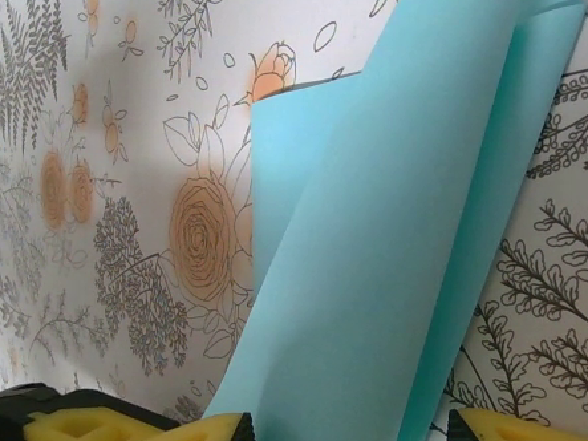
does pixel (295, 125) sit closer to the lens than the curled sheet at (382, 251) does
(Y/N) N.
